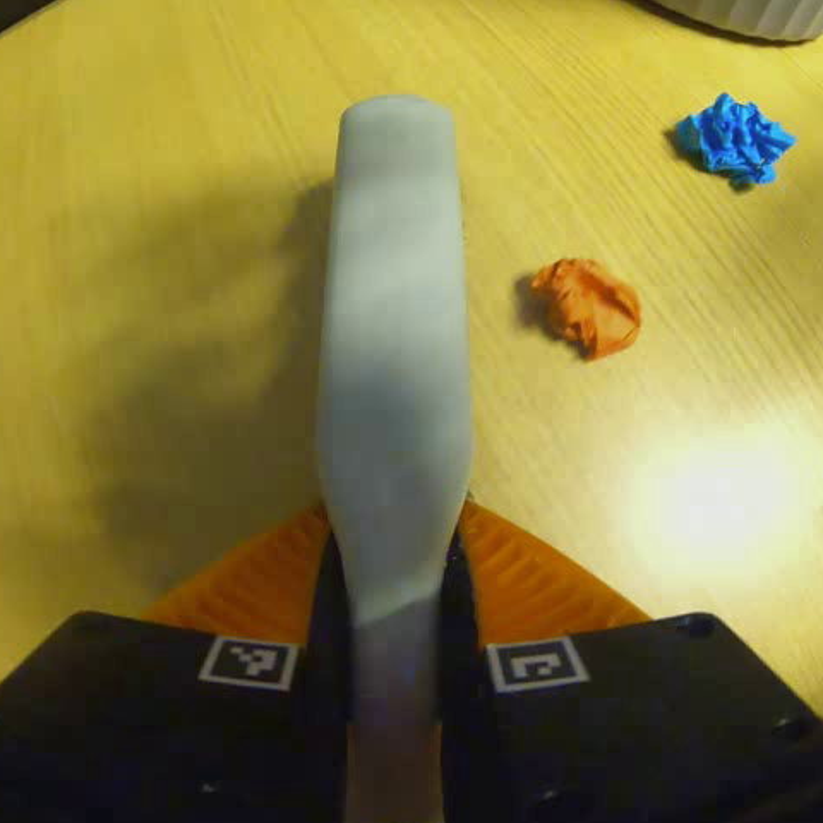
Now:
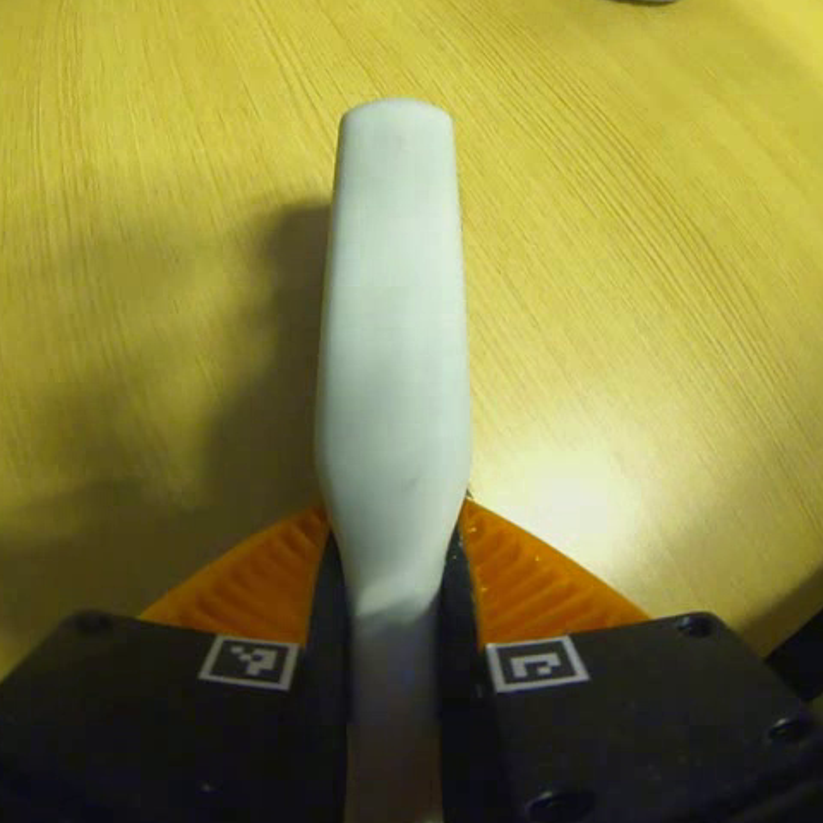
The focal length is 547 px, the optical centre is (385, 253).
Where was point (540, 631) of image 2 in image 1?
on the gripper
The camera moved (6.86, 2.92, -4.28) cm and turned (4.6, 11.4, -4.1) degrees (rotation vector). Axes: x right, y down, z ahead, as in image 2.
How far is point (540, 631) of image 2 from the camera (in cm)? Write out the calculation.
Match in image 1: it moves with the camera, so can't triangulate
Depth by eye: about 7.2 cm
